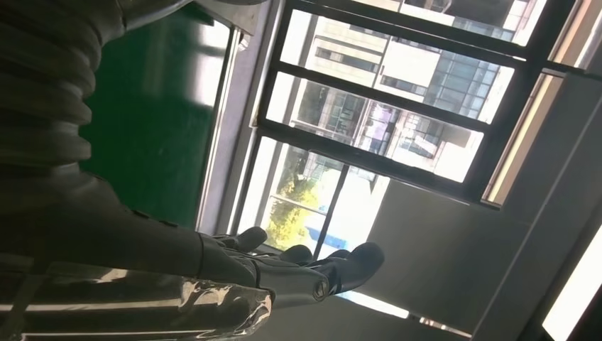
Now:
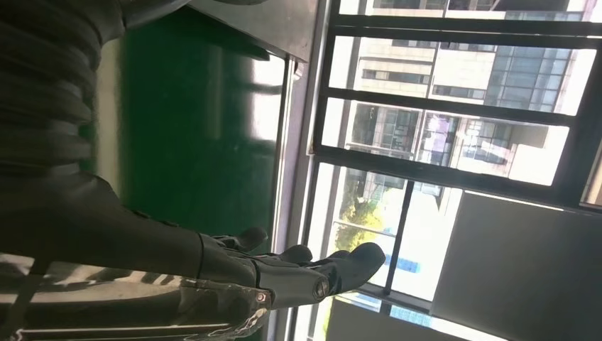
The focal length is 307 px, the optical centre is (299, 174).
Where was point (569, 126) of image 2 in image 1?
[484, 133]
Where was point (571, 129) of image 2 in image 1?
[485, 136]
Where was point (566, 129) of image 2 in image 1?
[482, 135]
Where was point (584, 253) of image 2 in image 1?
[479, 242]
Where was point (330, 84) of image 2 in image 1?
[282, 58]
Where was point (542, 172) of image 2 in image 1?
[459, 170]
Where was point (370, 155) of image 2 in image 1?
[314, 136]
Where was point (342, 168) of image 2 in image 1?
[284, 145]
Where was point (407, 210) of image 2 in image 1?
[339, 191]
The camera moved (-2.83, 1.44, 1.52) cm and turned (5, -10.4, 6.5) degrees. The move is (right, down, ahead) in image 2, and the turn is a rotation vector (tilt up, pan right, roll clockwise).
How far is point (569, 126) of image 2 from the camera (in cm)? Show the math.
Match in image 1: (484, 133)
Lens distortion: small
With the camera's turn undone = (484, 133) rotated by (-5, 10.4, -6.5) degrees = (562, 130)
Parallax in x = 562 − 569 = -7 px, too small to triangulate
Depth by eye ≈ 219.2 cm
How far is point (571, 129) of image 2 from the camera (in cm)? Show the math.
Match in image 1: (485, 136)
Lens distortion: small
With the camera's turn undone = (485, 136) rotated by (-5, 10.4, -6.5) degrees = (564, 133)
Parallax in x = 564 − 571 = -7 px, too small to triangulate
Depth by eye ≈ 215.7 cm
